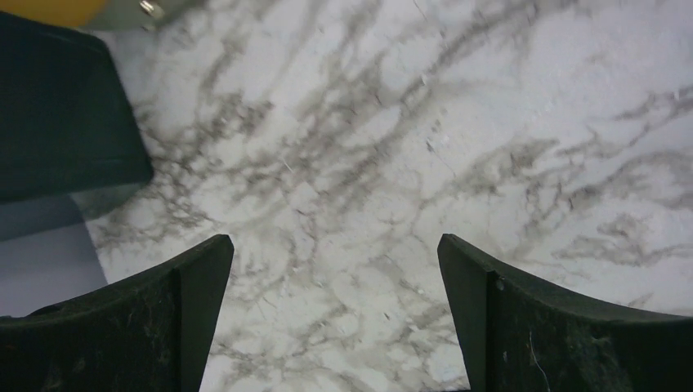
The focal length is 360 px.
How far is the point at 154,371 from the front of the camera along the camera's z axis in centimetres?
9.0

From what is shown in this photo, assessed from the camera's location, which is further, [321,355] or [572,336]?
[321,355]

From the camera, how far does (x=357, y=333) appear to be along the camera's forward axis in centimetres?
42.6

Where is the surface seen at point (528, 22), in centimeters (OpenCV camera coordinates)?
(14.9, -14.7, 29.2)

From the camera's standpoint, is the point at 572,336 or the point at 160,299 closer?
the point at 572,336

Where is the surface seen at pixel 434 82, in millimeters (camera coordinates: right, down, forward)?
(81, -110, 337)

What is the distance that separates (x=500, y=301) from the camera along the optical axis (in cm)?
9.1

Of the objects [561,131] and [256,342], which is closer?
[561,131]

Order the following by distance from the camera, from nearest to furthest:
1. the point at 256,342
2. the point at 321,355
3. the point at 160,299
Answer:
the point at 160,299, the point at 321,355, the point at 256,342

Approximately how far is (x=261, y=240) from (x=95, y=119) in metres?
0.310

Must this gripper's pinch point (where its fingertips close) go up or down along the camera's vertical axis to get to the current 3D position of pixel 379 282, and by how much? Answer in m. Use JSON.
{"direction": "down", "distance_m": 0.077}

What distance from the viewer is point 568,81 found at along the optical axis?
28.5 centimetres

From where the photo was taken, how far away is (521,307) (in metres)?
0.080

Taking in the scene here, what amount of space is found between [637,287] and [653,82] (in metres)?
0.161

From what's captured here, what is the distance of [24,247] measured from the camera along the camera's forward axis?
0.653 metres

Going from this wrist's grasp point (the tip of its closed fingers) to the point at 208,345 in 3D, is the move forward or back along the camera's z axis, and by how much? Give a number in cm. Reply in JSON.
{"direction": "back", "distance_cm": 2.7}

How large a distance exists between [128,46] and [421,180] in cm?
51.8

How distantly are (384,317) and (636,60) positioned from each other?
32.9cm

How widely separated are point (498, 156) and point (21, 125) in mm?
556

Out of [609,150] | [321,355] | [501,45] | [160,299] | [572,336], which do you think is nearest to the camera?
[572,336]

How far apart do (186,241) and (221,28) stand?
0.320 metres

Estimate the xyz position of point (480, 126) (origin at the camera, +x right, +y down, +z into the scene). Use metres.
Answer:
(0.120, -0.066, 0.323)

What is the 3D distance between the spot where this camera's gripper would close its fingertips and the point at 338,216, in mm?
264

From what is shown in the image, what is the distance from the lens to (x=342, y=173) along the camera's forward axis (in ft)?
1.317

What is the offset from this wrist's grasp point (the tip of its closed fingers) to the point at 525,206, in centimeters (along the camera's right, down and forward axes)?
(16.4, -1.1, 16.6)

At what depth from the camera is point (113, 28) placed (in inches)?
18.22

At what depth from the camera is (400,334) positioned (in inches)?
15.66
